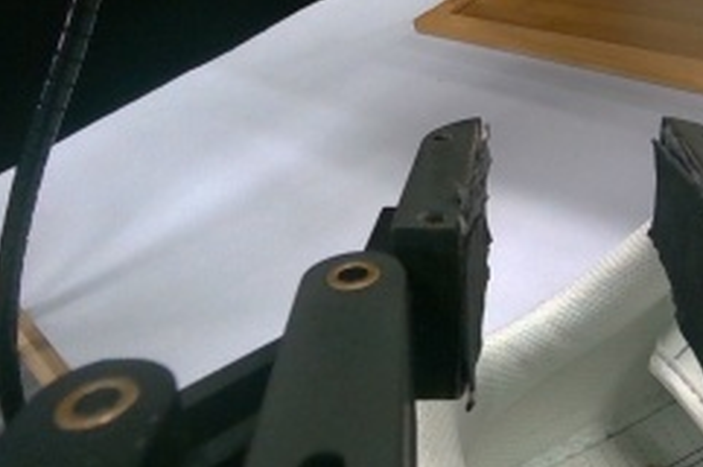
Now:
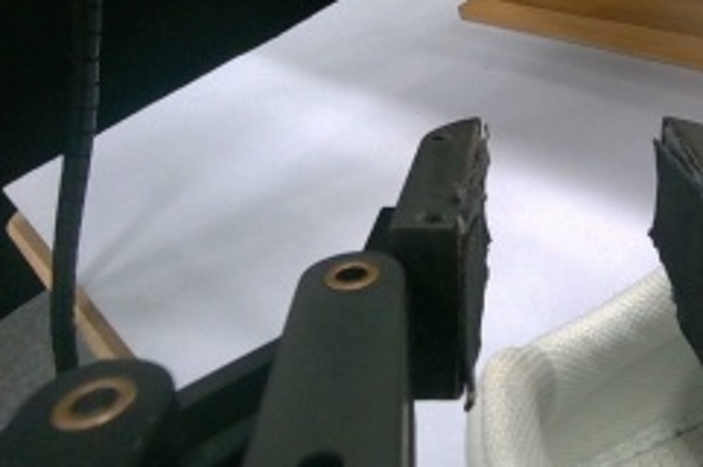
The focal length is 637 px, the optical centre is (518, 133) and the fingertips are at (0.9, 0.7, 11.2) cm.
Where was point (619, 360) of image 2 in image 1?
[547, 366]
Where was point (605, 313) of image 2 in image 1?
[530, 321]
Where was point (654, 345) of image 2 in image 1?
[583, 351]
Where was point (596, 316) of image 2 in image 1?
[522, 324]
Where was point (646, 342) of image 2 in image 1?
[573, 348]
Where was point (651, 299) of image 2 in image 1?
[576, 306]
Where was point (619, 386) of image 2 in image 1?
[550, 391]
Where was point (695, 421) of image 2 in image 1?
[626, 423]
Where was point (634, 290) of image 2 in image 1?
[559, 298]
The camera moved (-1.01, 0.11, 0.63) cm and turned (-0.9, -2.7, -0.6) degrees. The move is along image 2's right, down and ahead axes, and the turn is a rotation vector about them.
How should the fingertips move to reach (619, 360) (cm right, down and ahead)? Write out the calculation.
Same point in image 1: (547, 366)
Lens distortion: small
With the camera's turn undone = (547, 366) rotated by (0.9, 2.7, 0.6) degrees = (575, 356)
Disparity in x = 575 - 619 = -44 px
Pixels from centre = 575 - 518 = 57 px
Depth = (focal length · move right - pixels from centre · move ahead) / disparity = (637 · (-1.01) - 57 · 0.63) / (-44) = (-643.37 - 35.91) / (-44) = -679.28 / (-44) = 15.4 cm
Right of the camera = (x - centre x) · depth / focal length = (619 - 518) · 15.4 / 637 = 2.4 cm
Down from the camera = (y - centre y) · depth / focal length = (360 - 133) · 15.4 / 637 = 5.5 cm
Offset = (right, down, depth) - fingertips = (2.4, 5.5, 15.4) - (0.9, 0.7, 11.2) = (1.5, 4.8, 4.2) cm
Between the fingers? no
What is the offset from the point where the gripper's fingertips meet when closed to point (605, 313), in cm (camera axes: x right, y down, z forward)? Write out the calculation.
Same point in image 1: (530, 321)
Lens distortion: small
With the camera's turn undone = (530, 321) rotated by (0.9, 2.7, 0.6) degrees = (558, 311)
Disparity in x = 558 - 605 = -47 px
Pixels from centre = 558 - 518 = 40 px
Depth = (focal length · move right - pixels from centre · move ahead) / disparity = (637 · (-1.01) - 40 · 0.63) / (-47) = (-643.37 - 25.2) / (-47) = -668.57 / (-47) = 14.2 cm
Right of the camera = (x - centre x) · depth / focal length = (605 - 518) · 14.2 / 637 = 1.9 cm
Down from the camera = (y - centre y) · depth / focal length = (313 - 133) · 14.2 / 637 = 4.0 cm
Offset = (right, down, depth) - fingertips = (1.9, 4.0, 14.2) - (0.9, 0.7, 11.2) = (1.0, 3.3, 3.0) cm
Between the fingers? no
